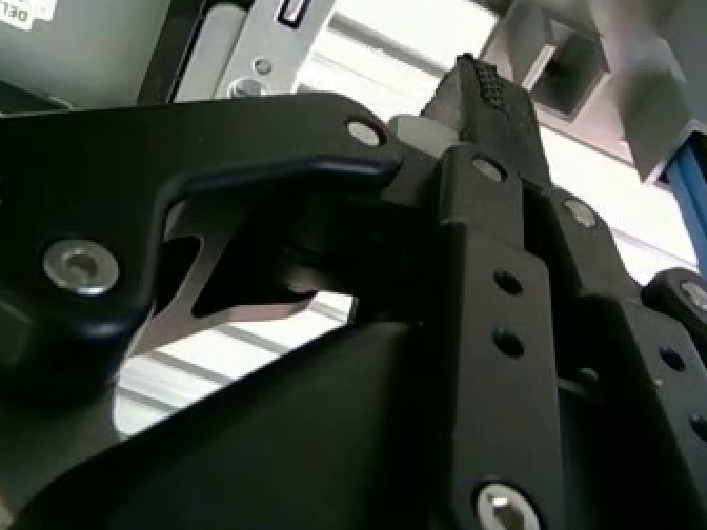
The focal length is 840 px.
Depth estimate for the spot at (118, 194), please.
Estimated at 86 mm.
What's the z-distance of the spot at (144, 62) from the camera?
Roughly 210 mm.
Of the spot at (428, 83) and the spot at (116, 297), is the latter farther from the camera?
no
